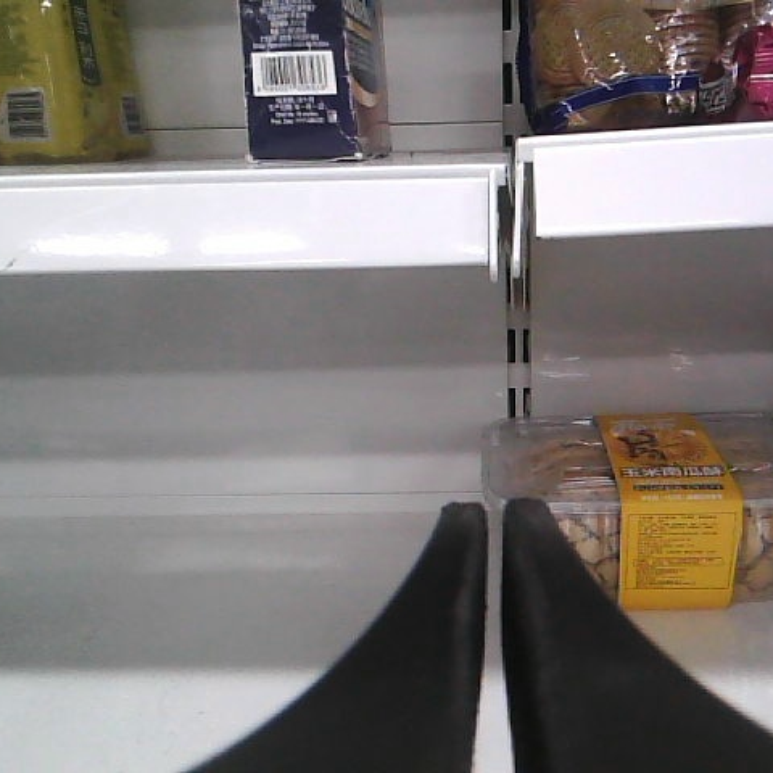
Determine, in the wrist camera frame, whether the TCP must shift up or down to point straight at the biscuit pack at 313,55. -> up
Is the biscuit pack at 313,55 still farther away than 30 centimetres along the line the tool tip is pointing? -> No.
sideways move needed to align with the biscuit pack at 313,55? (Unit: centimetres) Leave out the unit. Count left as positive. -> 6.4
